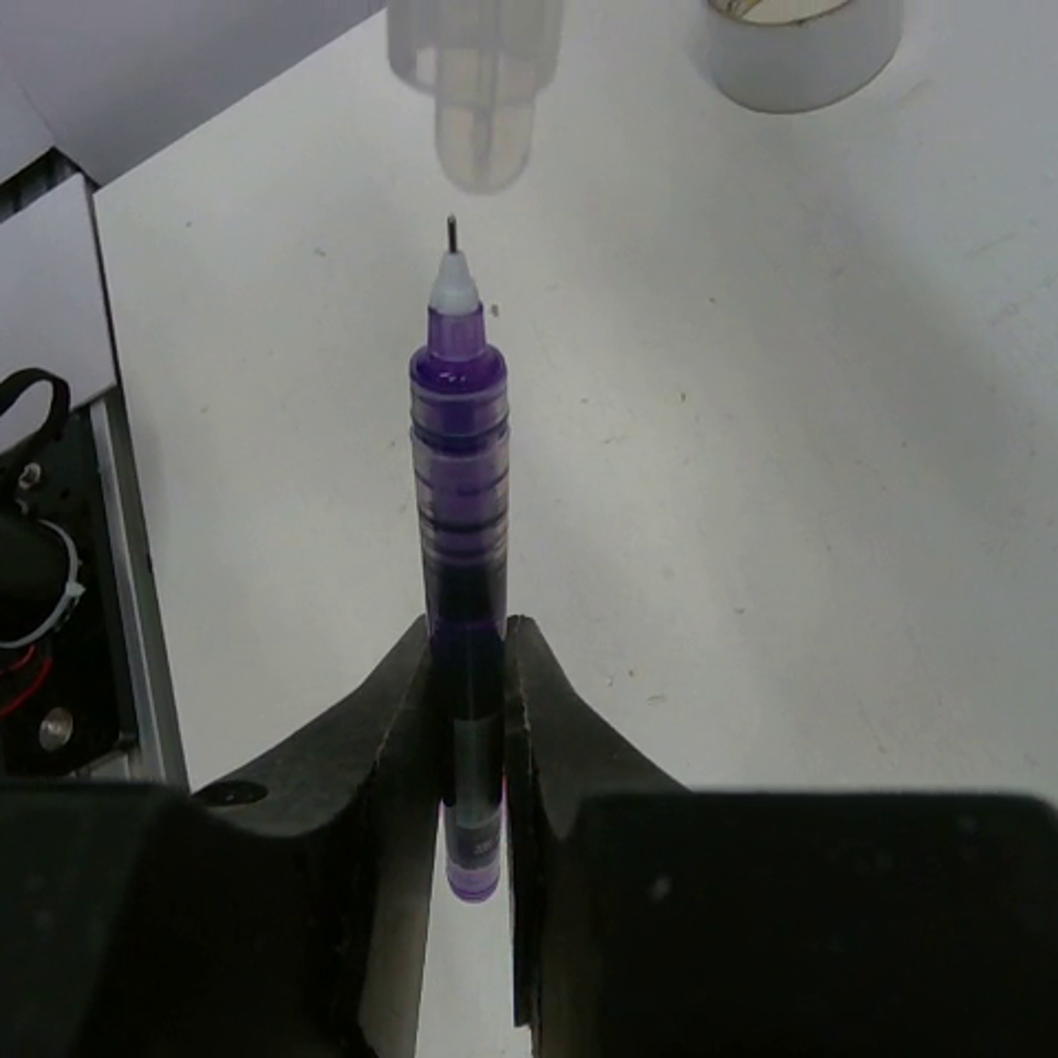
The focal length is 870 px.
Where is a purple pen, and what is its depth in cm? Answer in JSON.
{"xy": [457, 373], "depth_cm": 8.3}
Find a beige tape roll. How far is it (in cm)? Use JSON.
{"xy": [785, 56], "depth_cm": 36.4}
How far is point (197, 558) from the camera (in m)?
0.423
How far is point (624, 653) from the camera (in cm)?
33.1
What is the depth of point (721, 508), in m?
0.338
